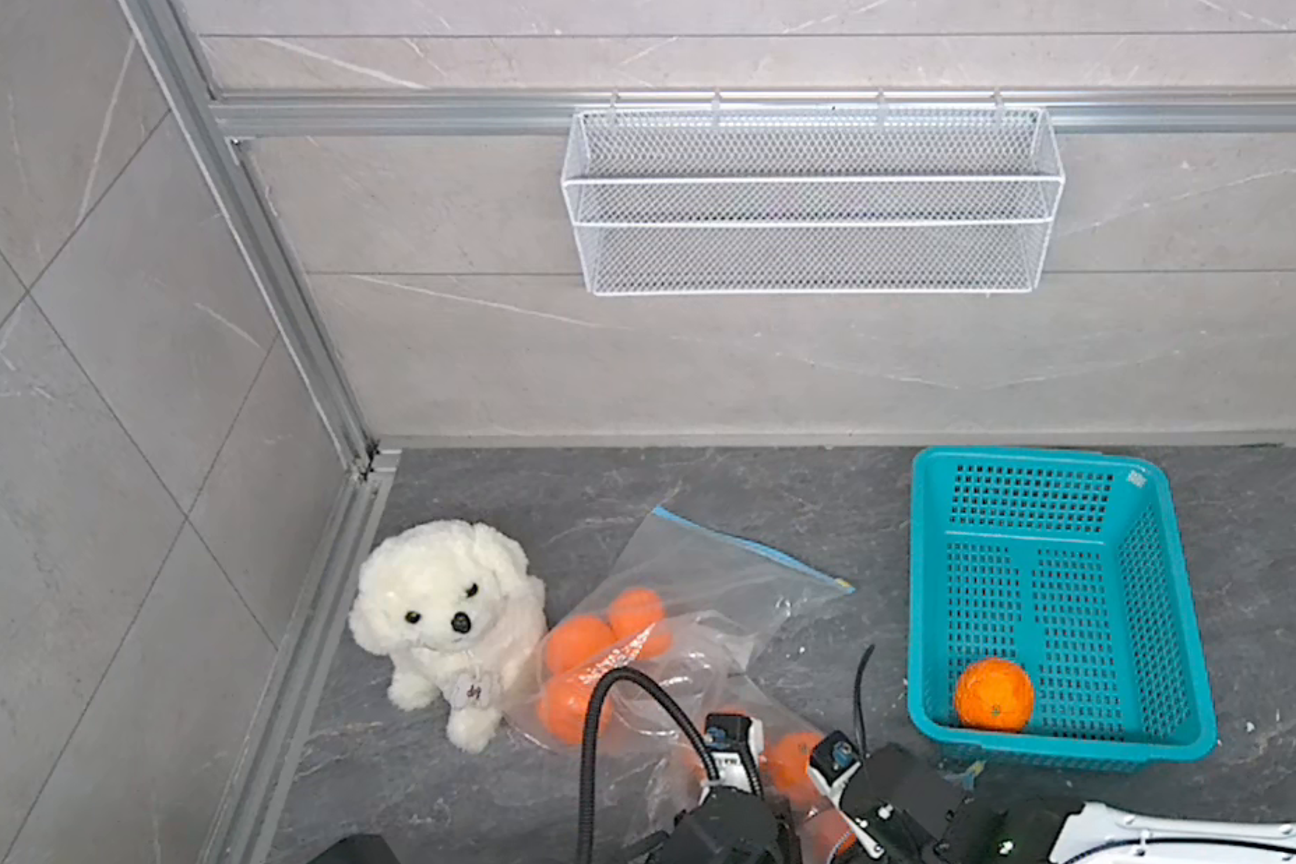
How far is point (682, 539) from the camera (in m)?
1.120
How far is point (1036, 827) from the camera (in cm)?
63.3
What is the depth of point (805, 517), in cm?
116.2
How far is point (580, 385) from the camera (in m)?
1.200
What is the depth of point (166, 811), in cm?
90.7
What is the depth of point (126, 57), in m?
0.855
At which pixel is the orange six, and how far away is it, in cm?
(630, 610), 100.5 cm
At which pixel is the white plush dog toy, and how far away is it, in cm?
(458, 609), 86.2 cm
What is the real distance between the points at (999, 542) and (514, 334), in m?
0.592
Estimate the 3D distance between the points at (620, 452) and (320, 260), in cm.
38.2
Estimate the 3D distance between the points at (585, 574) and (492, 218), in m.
0.379
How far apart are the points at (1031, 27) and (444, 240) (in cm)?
60.6
